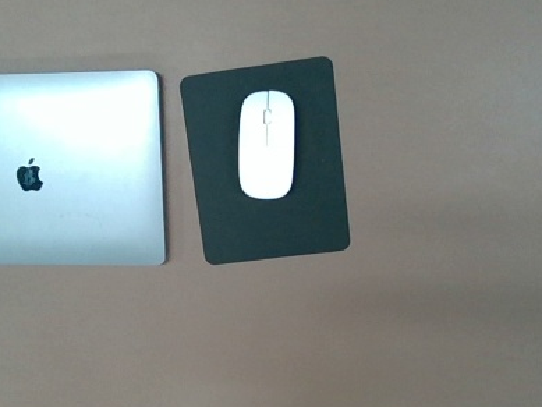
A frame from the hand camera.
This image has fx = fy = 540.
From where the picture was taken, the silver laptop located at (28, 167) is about 59.9cm away.
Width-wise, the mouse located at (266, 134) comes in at 5.9cm.
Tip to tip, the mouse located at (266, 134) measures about 11.3cm.
